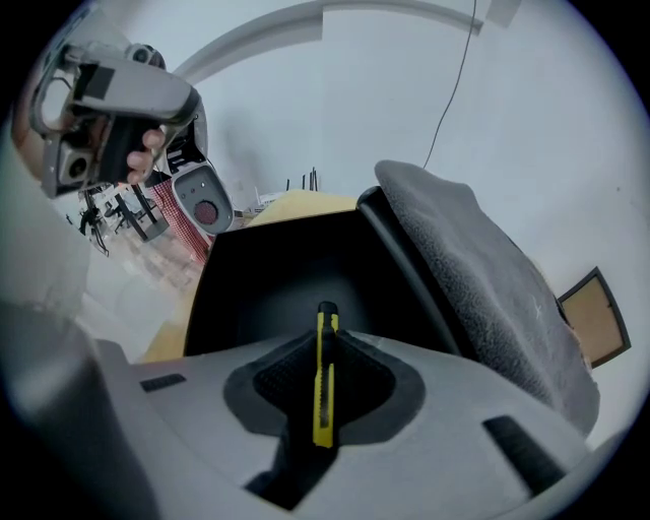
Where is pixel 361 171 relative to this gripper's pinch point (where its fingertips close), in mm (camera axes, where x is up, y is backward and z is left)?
(502, -627, -191)

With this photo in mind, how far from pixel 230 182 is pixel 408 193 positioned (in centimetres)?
157.6

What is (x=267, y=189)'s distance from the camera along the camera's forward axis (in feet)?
3.67

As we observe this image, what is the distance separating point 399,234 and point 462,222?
46 mm

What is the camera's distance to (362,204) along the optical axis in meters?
0.12

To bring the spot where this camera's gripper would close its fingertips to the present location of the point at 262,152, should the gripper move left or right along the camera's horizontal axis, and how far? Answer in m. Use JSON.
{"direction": "left", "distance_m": 0.437}

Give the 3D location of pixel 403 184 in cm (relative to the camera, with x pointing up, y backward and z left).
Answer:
(5.1, -9.5, -5.5)

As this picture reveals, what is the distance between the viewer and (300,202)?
0.25 m

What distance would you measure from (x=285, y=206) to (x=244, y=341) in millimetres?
202

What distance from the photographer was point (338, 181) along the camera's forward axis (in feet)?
2.69

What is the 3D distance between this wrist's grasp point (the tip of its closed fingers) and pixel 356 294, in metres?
0.05

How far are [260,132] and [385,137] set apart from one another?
0.79 meters

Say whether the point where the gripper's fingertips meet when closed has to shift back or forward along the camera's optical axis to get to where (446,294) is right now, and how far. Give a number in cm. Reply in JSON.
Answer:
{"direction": "back", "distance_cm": 4.7}

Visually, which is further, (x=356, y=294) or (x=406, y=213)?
(x=356, y=294)

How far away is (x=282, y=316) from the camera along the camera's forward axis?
0.12 metres

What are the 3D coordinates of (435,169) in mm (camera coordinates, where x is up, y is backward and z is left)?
(420, -585, -525)

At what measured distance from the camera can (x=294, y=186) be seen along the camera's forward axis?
3.356ft

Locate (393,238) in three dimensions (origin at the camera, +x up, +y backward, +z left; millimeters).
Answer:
(12, -93, -43)

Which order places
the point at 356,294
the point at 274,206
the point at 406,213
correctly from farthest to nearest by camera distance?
1. the point at 274,206
2. the point at 356,294
3. the point at 406,213

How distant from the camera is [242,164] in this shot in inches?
40.14

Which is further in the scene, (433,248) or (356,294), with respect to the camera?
(356,294)

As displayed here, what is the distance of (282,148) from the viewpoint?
2.785ft

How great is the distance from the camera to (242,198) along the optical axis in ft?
4.21

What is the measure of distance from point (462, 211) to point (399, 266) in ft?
0.24

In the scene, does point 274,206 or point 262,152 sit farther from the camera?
point 262,152

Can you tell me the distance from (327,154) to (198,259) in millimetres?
1191

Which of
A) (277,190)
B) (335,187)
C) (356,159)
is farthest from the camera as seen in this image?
(277,190)
